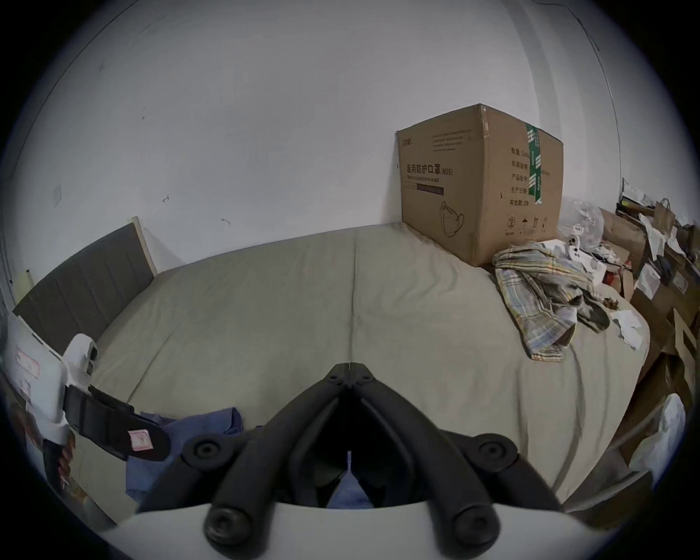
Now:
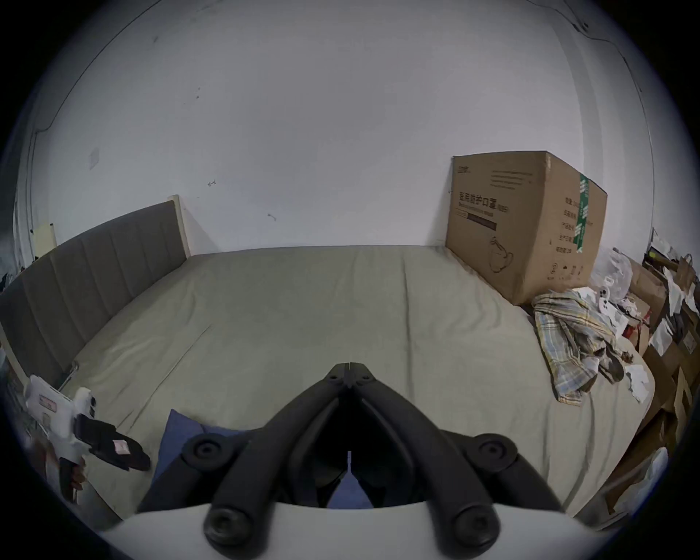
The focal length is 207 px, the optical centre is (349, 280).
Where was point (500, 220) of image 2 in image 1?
[446, 183]
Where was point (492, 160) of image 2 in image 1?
[431, 126]
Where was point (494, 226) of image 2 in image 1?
[442, 191]
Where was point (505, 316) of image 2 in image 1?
[463, 278]
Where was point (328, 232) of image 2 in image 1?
[282, 226]
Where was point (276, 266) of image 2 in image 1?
[232, 268]
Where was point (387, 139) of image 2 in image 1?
[325, 126]
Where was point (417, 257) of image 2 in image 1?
[371, 236]
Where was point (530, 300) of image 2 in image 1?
[490, 259]
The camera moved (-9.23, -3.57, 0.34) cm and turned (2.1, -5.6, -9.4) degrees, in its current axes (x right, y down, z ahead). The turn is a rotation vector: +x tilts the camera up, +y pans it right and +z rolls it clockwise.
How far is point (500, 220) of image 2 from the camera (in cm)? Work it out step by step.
In image 1: (446, 183)
Lens distortion: too large to triangulate
Depth ≈ 59.9 cm
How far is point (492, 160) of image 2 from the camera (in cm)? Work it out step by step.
In image 1: (431, 126)
Lens distortion: too large to triangulate
Depth ≈ 57.5 cm
